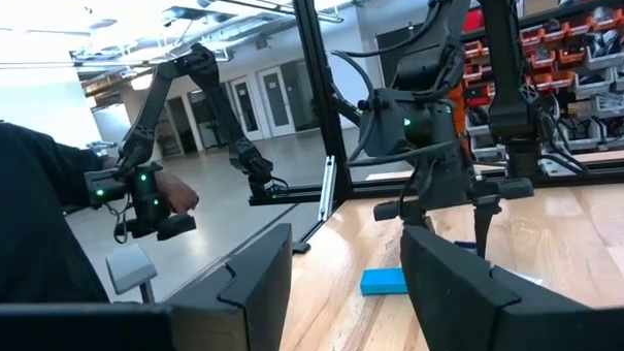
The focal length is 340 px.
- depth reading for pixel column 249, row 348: 0.06 m.
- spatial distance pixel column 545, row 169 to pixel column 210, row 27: 5.36 m.
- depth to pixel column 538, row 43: 1.80 m.
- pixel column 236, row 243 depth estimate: 2.82 m.
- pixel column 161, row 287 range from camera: 2.35 m.
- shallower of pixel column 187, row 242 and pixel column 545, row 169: Pixel column 545, row 169.
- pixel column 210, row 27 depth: 5.05 m.
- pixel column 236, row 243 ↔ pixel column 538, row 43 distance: 2.49 m.
